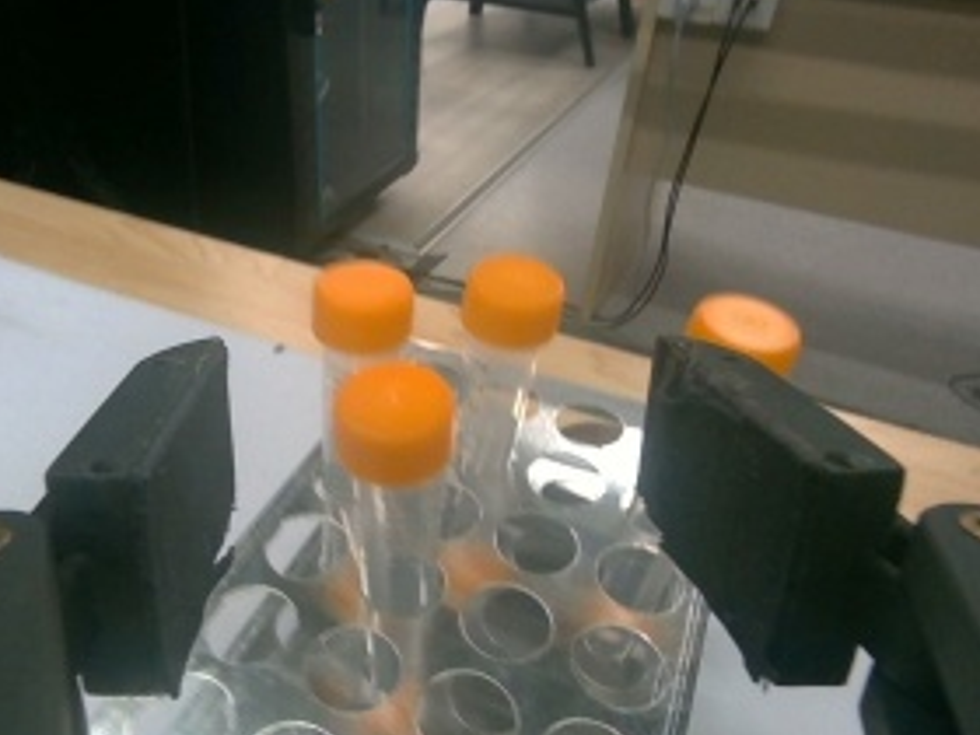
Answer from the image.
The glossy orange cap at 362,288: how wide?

2.0 cm

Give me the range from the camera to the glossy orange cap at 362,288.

15.6 cm

